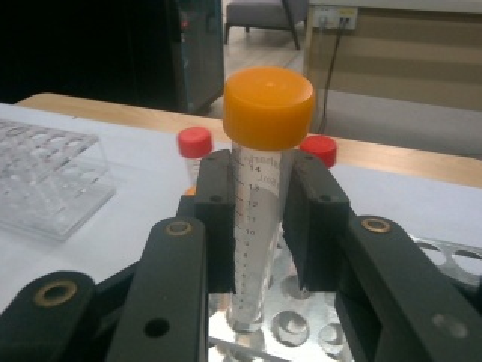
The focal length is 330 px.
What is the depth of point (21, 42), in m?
1.095
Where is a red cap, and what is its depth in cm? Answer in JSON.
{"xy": [193, 139], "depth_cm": 19.1}
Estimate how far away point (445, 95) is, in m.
1.350
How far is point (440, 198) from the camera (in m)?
0.345
